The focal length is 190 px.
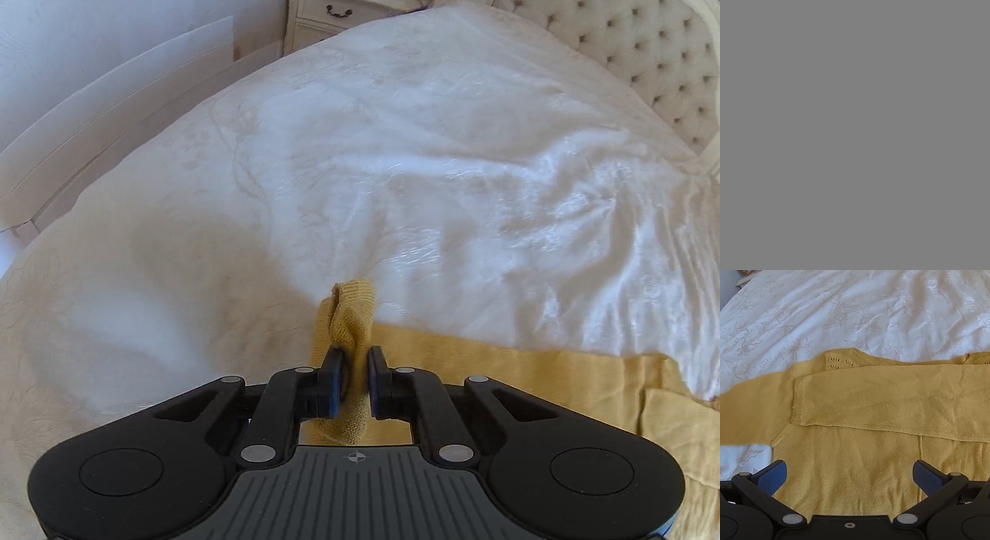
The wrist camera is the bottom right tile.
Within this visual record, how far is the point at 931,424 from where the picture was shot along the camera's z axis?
0.23 m

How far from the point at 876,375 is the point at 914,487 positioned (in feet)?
0.54

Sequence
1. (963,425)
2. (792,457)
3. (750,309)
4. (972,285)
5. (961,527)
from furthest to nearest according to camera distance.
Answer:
(750,309) → (972,285) → (792,457) → (963,425) → (961,527)

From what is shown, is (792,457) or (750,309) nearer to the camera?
(792,457)

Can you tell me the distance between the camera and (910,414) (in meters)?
0.25

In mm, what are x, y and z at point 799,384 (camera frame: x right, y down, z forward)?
(-89, -33, 306)

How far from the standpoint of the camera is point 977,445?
207mm

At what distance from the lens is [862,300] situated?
40.1cm

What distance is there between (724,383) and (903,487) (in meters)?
0.41

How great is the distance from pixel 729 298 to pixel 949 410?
1759 mm

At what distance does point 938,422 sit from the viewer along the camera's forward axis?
23.2cm

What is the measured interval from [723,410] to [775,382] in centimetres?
12.8

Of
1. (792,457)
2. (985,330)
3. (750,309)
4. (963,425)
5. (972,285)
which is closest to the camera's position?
(963,425)

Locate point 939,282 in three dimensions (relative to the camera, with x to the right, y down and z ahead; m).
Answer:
(0.226, -0.332, 0.406)

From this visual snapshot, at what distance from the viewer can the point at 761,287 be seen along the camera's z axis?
0.59 metres

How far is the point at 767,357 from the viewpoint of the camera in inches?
14.36

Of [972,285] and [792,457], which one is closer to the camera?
[792,457]

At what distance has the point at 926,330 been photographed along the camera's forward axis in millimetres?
317

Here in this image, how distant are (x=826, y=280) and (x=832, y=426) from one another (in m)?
0.48

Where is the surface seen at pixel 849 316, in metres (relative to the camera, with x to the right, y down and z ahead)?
(-0.011, -0.183, 0.373)

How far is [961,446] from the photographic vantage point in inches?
8.39

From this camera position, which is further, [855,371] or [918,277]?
[918,277]

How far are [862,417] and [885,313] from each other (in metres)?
0.23
